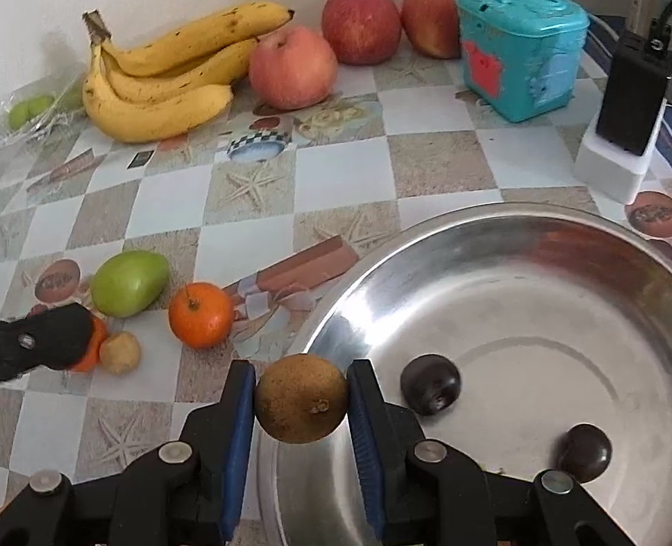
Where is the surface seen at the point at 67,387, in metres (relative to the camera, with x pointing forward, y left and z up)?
(0.235, 0.176, -0.078)

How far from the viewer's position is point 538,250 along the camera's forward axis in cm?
21.0

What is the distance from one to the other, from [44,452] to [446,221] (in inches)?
11.10

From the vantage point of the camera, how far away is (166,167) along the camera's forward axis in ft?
1.06

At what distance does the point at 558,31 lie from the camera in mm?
217

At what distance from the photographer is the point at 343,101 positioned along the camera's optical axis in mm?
332

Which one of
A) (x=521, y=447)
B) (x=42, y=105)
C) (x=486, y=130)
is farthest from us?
(x=42, y=105)

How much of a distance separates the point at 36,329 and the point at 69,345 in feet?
0.06

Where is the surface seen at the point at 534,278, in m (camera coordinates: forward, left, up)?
(0.215, -0.108, -0.003)

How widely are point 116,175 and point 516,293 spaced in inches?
12.99

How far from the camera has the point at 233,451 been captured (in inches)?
3.32

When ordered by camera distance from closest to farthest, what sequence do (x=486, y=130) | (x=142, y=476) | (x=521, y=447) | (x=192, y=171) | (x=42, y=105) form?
1. (x=142, y=476)
2. (x=521, y=447)
3. (x=486, y=130)
4. (x=192, y=171)
5. (x=42, y=105)

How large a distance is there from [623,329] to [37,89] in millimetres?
652

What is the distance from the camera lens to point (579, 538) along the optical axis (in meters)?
0.06

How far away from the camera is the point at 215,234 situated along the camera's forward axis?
0.907ft

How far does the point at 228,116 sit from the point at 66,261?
7.47 inches

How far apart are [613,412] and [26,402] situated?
364mm

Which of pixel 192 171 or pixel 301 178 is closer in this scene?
pixel 301 178

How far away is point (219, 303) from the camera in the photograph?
22.2 cm

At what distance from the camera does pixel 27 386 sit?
0.24 meters

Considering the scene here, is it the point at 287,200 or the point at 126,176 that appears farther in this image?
the point at 126,176

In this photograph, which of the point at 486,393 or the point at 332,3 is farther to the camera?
the point at 332,3

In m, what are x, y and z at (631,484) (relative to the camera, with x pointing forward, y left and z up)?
(0.151, -0.146, -0.102)
